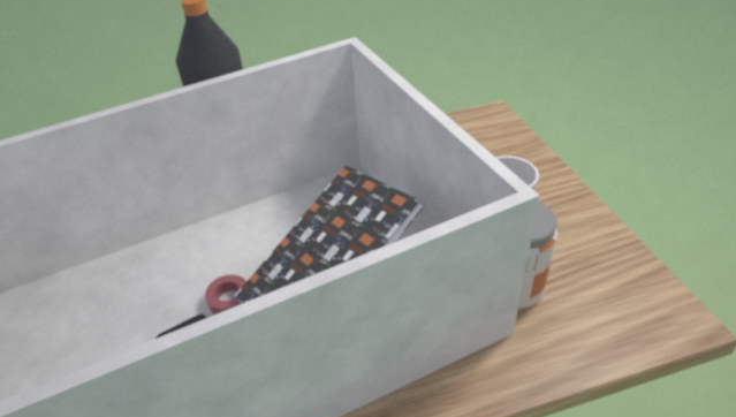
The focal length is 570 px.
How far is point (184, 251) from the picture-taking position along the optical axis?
826 mm

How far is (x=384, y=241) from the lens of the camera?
2.091ft

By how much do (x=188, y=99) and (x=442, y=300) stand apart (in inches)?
16.63

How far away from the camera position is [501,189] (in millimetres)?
583

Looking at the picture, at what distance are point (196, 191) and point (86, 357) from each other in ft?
0.880

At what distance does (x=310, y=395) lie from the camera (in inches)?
22.75

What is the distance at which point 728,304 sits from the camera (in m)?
1.493

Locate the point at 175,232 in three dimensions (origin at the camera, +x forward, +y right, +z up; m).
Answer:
(0.857, -0.292, -0.036)

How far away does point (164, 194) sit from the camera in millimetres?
813

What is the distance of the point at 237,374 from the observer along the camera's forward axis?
504 mm

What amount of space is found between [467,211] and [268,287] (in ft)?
0.832

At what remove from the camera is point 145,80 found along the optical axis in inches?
100.19

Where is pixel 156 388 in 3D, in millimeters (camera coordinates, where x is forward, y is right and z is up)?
(466, -174, -148)

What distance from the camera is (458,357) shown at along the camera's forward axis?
0.674 meters

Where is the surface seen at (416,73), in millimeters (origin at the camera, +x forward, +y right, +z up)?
(2441, 203, 573)

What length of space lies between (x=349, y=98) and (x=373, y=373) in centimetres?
42.7

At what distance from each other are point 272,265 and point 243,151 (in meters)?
0.203
